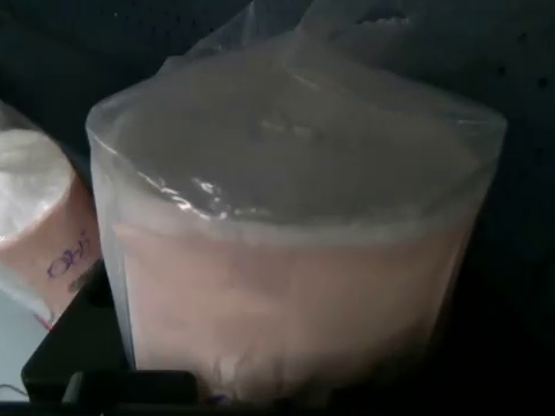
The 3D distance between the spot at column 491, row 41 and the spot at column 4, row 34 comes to 835 millimetres.
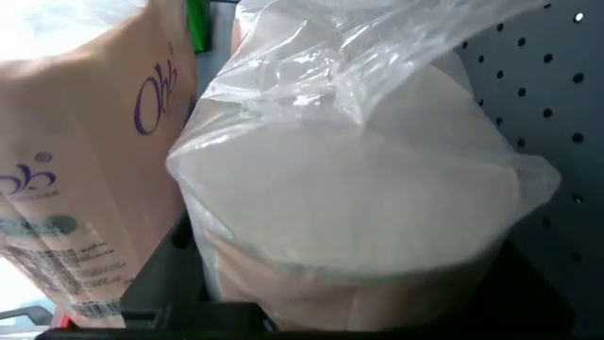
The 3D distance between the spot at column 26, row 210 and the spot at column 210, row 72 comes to 389 millimetres.
